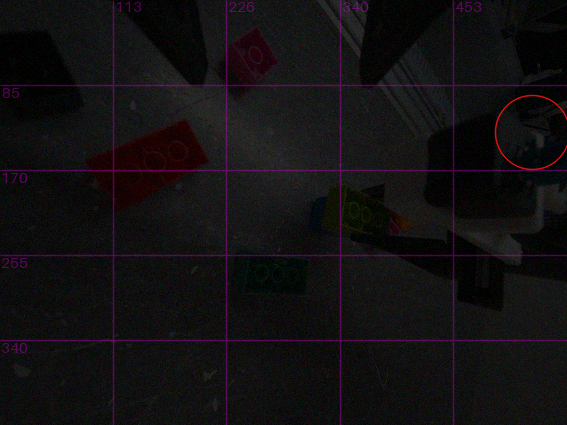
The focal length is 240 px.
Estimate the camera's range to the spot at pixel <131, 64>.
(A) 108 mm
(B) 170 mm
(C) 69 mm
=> (B) 170 mm
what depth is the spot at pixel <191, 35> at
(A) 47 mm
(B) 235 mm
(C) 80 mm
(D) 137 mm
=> (C) 80 mm
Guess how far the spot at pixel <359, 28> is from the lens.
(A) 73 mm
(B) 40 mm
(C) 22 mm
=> (A) 73 mm
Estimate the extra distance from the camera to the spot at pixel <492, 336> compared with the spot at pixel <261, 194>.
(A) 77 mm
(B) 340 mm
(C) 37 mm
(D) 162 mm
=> (B) 340 mm
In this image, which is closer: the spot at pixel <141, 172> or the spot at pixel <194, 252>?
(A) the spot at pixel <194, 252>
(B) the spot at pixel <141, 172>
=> (B) the spot at pixel <141, 172>
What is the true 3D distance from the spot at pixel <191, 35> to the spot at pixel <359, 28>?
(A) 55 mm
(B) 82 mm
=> (A) 55 mm
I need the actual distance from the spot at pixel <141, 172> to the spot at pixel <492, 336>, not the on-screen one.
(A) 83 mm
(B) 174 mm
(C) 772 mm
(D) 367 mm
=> (C) 772 mm
